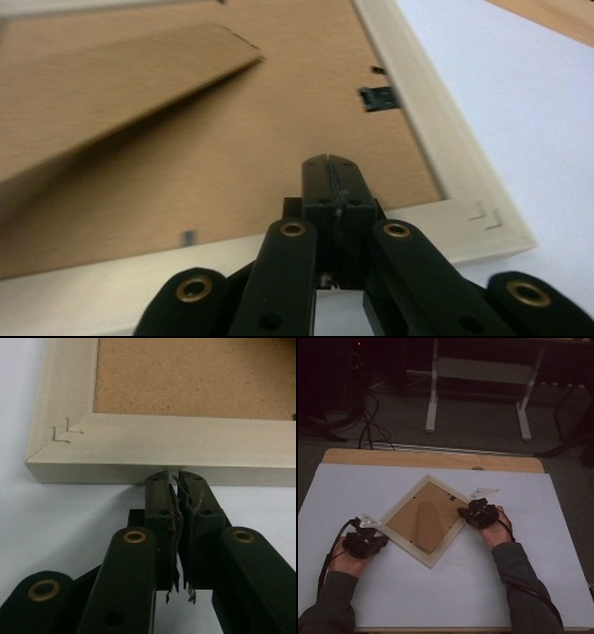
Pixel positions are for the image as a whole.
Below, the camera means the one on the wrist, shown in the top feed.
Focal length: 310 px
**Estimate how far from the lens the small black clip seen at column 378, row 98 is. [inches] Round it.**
6 inches

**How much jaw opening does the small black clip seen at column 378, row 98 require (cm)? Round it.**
2 centimeters

